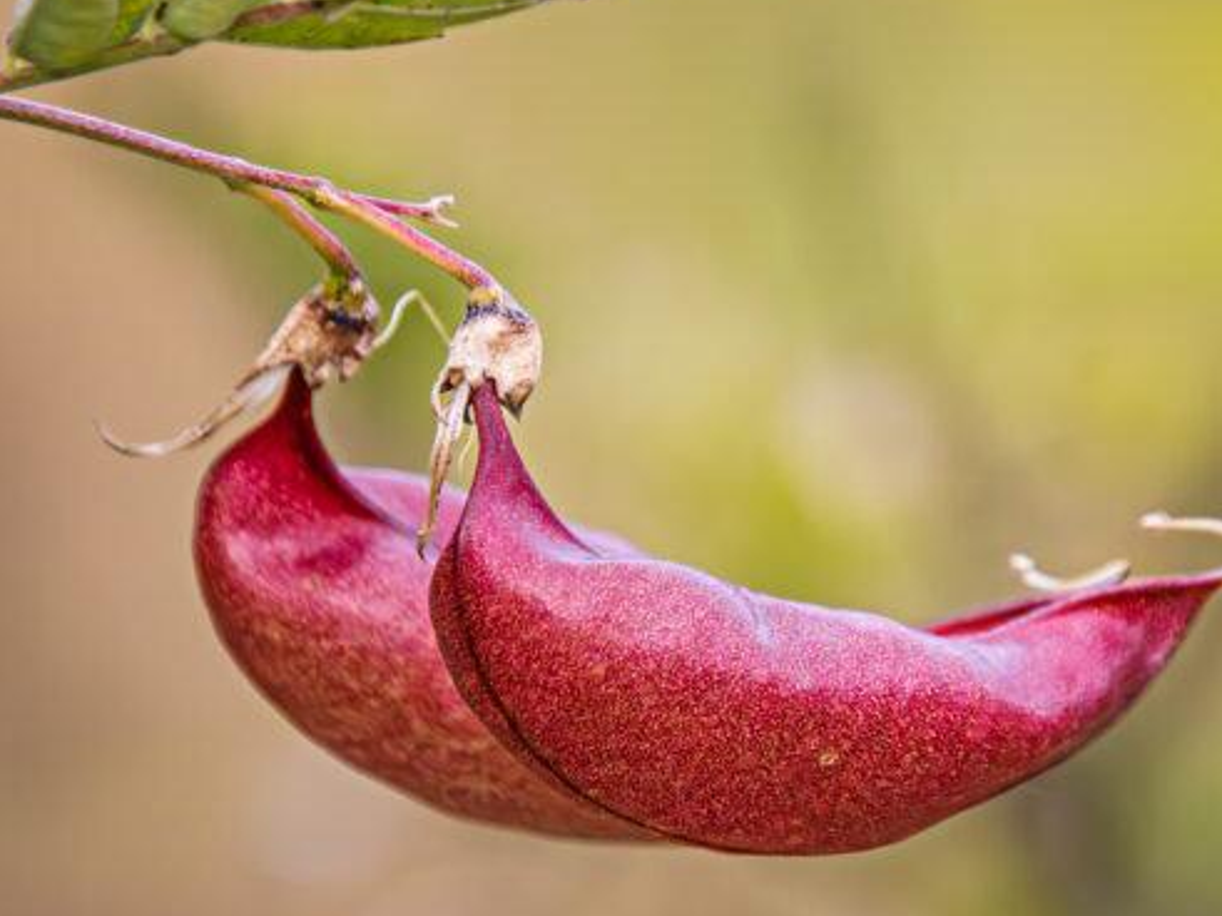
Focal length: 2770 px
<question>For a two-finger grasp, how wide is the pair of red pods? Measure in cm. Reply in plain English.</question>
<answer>Just about 2.7 cm.</answer>
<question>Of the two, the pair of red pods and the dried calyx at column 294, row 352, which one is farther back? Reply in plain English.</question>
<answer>The dried calyx, by depth.</answer>
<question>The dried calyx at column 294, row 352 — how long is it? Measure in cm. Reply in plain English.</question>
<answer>About 1.9 cm.</answer>
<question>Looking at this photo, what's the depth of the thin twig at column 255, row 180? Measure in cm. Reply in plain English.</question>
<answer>Approximately 12.9 cm.</answer>
